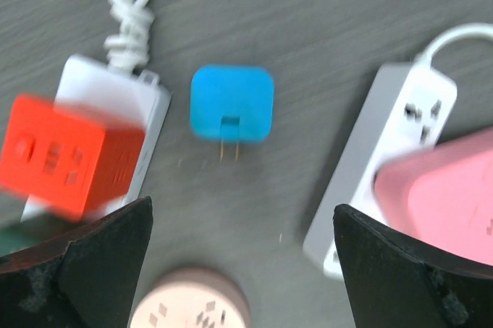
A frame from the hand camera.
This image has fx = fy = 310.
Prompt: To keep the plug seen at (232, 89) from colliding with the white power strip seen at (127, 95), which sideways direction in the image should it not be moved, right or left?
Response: Left

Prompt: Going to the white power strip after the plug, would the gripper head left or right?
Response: Left

